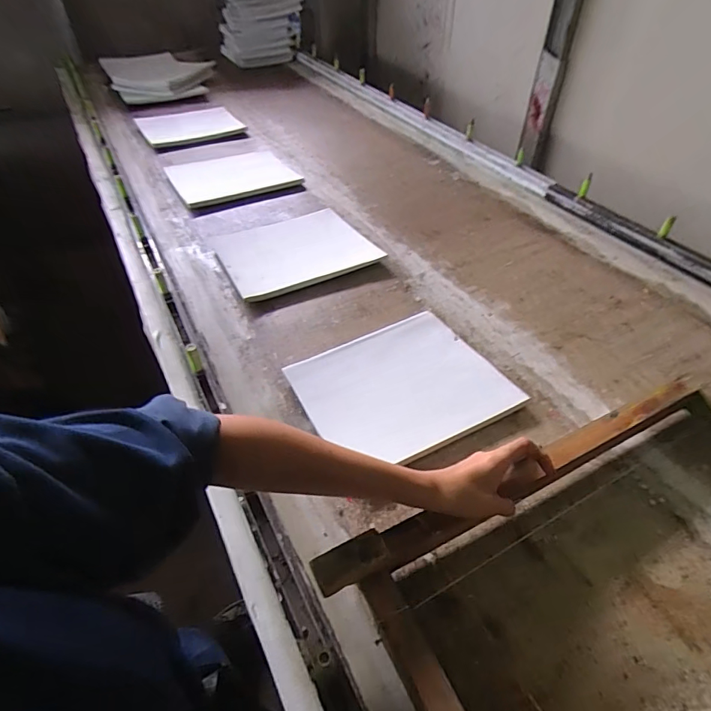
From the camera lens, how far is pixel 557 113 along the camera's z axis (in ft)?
4.567

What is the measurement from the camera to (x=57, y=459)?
23.7cm

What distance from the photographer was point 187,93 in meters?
1.445

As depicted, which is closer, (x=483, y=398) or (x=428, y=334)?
(x=483, y=398)

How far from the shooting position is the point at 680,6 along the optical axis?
1.123 meters

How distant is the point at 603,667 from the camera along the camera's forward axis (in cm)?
39.2

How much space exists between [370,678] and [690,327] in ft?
2.252

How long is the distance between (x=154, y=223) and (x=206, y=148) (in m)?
0.414

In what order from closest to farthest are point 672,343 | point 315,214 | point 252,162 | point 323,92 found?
point 672,343 → point 315,214 → point 252,162 → point 323,92

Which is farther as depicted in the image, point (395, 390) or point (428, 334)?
point (428, 334)

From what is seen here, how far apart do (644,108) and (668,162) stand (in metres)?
0.170

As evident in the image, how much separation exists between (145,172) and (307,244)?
57.4 centimetres

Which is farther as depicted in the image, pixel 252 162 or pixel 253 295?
pixel 252 162

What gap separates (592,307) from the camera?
0.743 meters

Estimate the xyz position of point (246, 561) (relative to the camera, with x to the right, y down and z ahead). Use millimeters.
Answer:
(-110, 208, 450)

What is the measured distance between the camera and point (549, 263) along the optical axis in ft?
2.741

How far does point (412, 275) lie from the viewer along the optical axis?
0.803 metres

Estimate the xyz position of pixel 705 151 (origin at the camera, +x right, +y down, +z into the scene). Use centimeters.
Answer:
(91.2, -53.1, 116.2)

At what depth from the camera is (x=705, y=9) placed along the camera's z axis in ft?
3.578

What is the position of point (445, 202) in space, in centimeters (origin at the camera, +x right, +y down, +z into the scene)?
(20.3, -34.4, 100.2)

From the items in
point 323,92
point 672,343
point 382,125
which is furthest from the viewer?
point 323,92

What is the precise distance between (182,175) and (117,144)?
1.223 ft

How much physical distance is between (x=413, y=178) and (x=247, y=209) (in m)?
0.428
